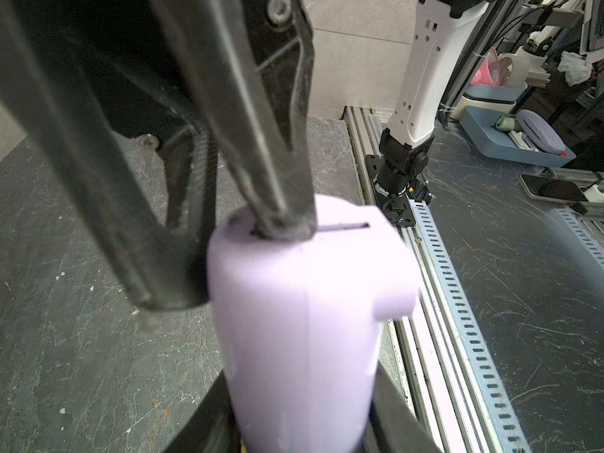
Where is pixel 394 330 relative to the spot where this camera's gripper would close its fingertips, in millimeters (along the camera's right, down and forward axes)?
(145, 105, 306)

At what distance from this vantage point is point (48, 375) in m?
0.311

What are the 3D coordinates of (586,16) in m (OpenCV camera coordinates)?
(0.549, -0.379, 0.470)

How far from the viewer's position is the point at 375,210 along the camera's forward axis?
0.063m

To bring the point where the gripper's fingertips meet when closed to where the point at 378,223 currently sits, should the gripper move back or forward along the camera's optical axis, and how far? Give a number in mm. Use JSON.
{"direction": "back", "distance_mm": 38}

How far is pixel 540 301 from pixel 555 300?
33 mm

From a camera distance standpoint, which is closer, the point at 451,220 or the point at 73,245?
the point at 73,245

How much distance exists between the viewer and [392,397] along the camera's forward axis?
74 millimetres

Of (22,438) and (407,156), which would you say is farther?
(407,156)

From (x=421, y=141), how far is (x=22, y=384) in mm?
624

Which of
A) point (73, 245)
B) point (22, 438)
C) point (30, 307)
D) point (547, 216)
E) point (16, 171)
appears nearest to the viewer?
point (22, 438)

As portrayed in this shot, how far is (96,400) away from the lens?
0.304 metres

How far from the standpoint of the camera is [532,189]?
0.621 m

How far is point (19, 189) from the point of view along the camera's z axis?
44.6cm

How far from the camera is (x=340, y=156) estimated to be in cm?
61.5

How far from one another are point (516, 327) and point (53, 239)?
761 millimetres

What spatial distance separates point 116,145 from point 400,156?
474 mm

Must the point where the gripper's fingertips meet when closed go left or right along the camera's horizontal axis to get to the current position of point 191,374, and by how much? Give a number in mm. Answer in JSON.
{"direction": "left", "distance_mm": 141}

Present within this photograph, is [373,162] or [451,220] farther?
[373,162]

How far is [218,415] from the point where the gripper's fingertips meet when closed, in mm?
36

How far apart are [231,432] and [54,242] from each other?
499 mm

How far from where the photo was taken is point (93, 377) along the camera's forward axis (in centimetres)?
31.6

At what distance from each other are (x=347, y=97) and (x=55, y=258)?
73.6 centimetres

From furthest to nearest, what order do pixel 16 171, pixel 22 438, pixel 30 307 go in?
pixel 16 171 > pixel 30 307 > pixel 22 438

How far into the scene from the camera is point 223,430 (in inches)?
2.63

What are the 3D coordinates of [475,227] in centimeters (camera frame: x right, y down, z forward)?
(37.0, 0.0, 53.9)

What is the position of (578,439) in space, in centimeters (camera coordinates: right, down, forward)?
(36.6, 26.4, 34.5)
